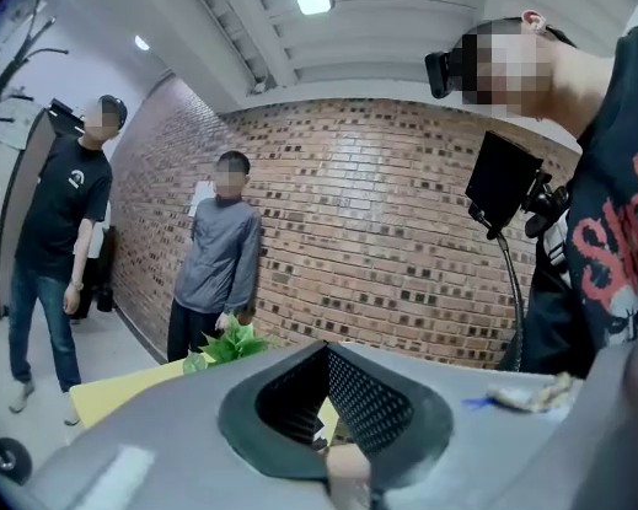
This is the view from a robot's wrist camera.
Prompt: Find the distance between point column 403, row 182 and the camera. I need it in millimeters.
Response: approx. 935 millimeters

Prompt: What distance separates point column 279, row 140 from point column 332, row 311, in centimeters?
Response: approx. 126.3 centimeters

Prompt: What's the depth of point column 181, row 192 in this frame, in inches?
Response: approx. 61.3 inches

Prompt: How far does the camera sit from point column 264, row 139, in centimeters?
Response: approx. 132.1 centimeters

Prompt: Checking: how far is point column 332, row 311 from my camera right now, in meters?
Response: approx. 0.957 meters

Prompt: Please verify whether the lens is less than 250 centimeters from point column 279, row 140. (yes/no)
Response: yes

